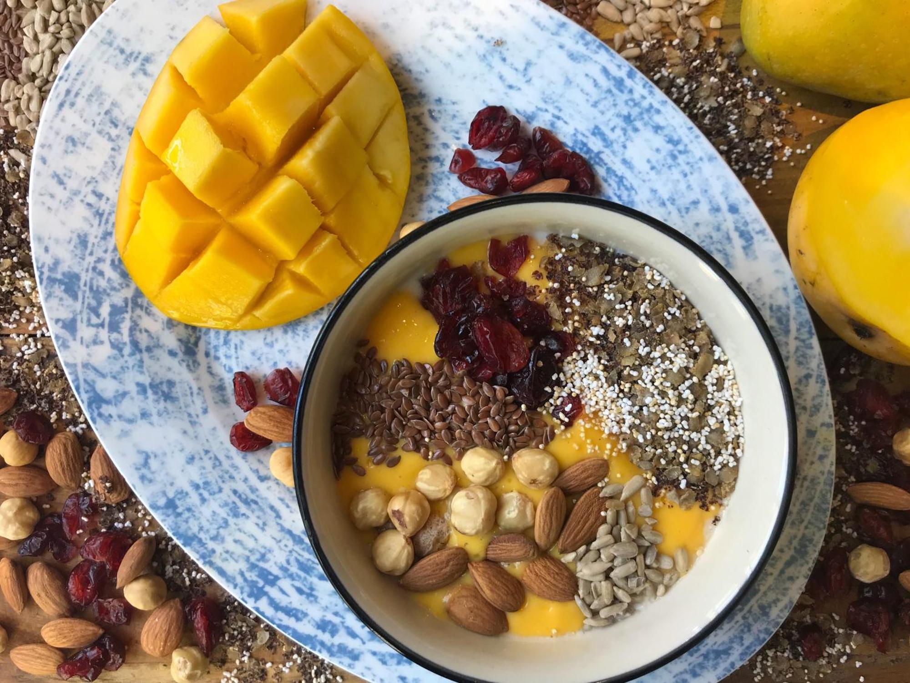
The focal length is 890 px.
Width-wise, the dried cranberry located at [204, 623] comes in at 1 cm.
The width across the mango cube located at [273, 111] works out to 2 cm.
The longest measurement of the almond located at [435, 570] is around 2 cm.
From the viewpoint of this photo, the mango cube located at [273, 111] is 25 cm away.
